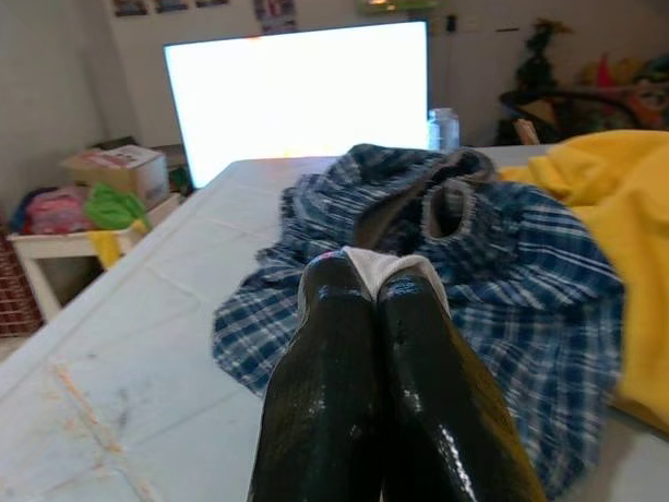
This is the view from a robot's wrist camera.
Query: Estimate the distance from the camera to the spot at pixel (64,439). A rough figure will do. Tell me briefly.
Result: Roughly 0.22 m.
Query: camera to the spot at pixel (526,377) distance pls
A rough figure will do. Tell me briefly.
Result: I'd estimate 0.20 m.
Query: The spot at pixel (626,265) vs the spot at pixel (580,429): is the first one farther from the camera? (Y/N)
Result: Y.
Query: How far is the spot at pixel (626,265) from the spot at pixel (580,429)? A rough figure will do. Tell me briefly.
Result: The distance is about 0.09 m.
